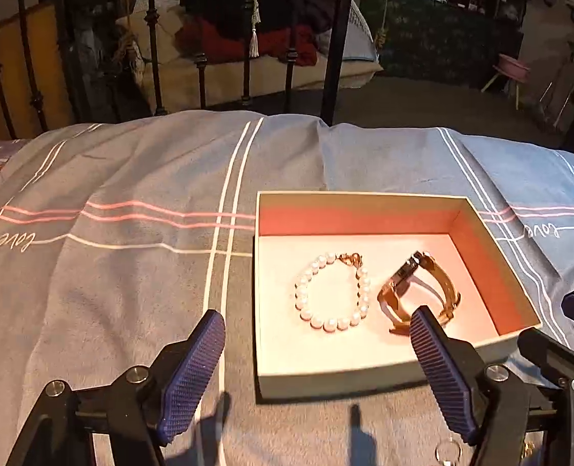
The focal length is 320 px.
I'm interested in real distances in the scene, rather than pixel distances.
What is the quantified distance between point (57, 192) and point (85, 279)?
15.0cm

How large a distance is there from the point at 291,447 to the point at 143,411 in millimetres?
125

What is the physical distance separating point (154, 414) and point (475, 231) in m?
0.28

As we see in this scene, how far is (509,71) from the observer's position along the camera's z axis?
1.97 meters

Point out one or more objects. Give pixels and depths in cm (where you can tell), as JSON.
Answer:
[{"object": "ring", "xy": [448, 452]}, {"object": "open box", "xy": [361, 377], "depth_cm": 16.1}, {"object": "black iron bedstead", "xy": [155, 38]}, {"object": "blue striped bedsheet", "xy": [88, 273], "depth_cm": 22.6}, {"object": "gold watch", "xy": [416, 293], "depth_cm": 24.4}, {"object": "pearl bracelet", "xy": [330, 291]}]

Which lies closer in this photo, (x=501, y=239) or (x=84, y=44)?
(x=501, y=239)

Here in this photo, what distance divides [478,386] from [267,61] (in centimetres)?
130.4

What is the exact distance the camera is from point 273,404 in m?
0.17

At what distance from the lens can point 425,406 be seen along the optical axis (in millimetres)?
172

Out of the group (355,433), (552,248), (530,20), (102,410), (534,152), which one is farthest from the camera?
(530,20)

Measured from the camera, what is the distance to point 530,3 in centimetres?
176.6

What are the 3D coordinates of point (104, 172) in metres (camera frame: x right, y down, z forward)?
(-0.214, -0.069, 0.319)

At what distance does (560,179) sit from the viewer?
389 mm

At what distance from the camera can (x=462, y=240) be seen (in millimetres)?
273

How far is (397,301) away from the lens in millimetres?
219

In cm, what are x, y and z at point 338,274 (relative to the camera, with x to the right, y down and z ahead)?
(4.2, 3.5, 25.6)

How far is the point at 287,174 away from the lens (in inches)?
13.45

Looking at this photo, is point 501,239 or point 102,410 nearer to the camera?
point 102,410
